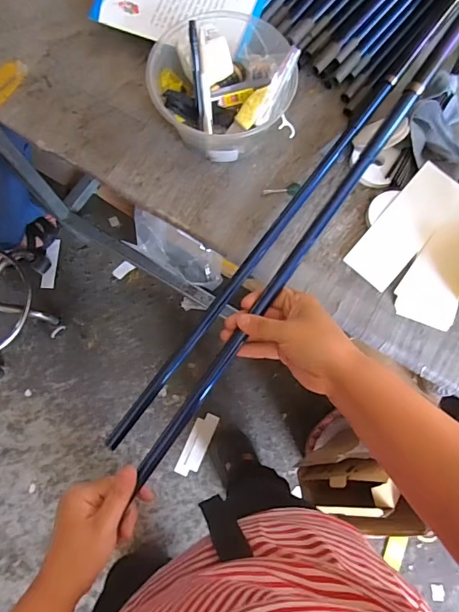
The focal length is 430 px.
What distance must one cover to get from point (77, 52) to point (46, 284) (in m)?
0.872

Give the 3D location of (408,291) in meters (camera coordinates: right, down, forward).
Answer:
(0.212, -0.018, 0.512)

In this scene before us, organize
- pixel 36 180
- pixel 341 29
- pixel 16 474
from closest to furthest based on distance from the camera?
pixel 341 29
pixel 36 180
pixel 16 474

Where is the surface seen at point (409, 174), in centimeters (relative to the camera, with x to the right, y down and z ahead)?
(22.6, -16.5, 53.8)

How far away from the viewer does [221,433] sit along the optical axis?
4.086ft

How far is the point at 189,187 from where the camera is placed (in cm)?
54.6

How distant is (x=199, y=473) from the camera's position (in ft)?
4.070

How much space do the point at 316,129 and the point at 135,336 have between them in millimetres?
913

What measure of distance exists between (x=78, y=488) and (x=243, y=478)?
0.816 m

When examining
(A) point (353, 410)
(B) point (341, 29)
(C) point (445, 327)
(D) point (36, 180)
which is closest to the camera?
(A) point (353, 410)

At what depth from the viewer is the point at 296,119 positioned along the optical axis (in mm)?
570

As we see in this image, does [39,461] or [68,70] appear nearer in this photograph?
[68,70]

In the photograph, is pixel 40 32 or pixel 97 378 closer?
pixel 40 32

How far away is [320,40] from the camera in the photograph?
1.847 feet

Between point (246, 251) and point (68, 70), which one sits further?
point (68, 70)

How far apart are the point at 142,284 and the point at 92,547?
3.367 feet

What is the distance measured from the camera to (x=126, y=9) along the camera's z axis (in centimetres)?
56.1

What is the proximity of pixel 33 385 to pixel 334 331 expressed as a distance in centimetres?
115.2

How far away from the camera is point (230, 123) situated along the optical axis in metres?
0.516

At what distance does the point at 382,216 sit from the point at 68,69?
467mm

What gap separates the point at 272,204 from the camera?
0.542 m

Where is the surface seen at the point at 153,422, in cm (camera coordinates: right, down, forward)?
(-21.9, 33.6, 125.7)

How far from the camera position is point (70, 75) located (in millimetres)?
584
